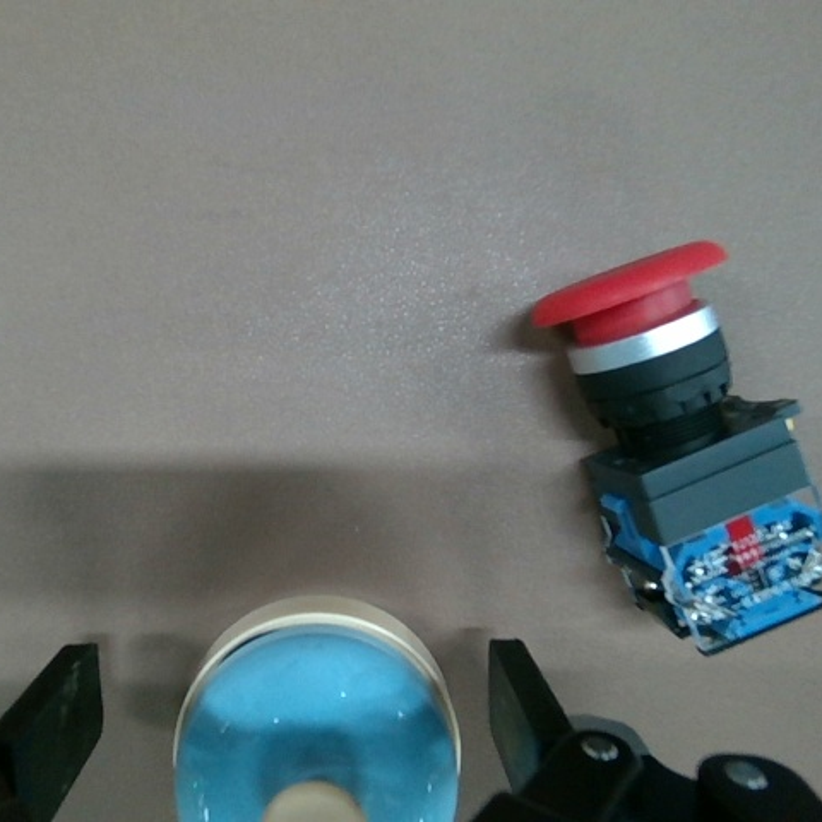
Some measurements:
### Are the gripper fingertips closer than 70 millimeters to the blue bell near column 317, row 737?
yes

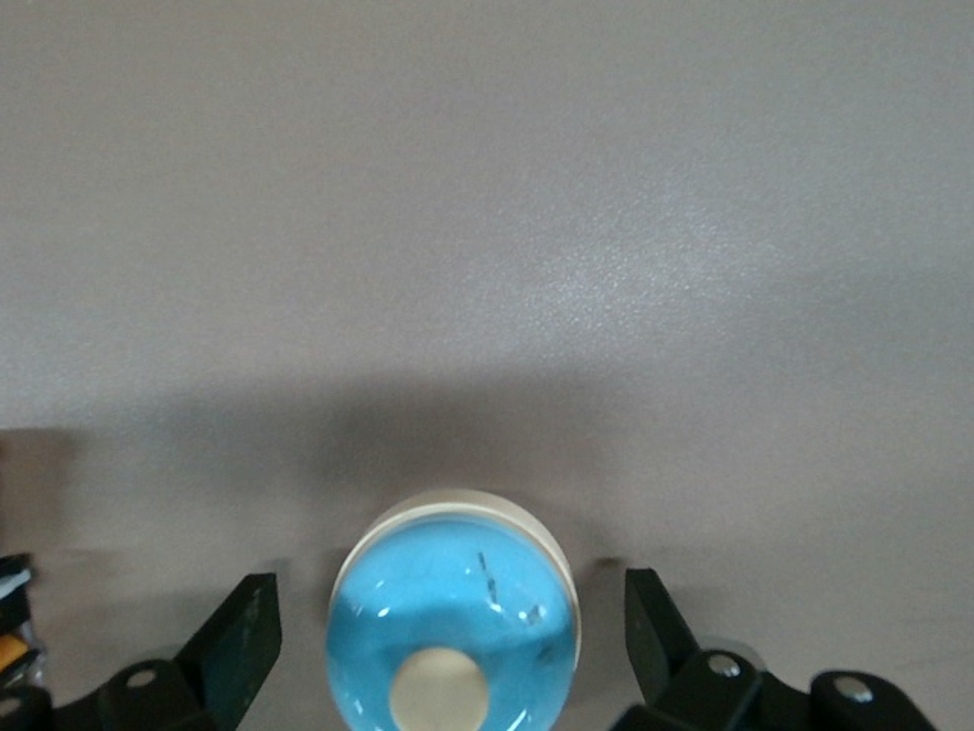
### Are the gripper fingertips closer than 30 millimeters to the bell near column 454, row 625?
no

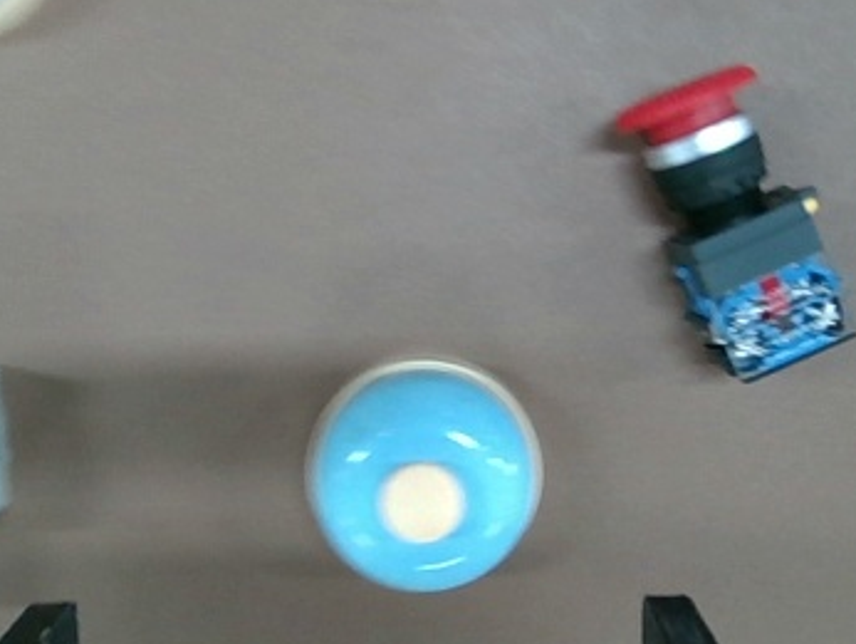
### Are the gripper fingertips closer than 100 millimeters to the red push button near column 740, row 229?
no

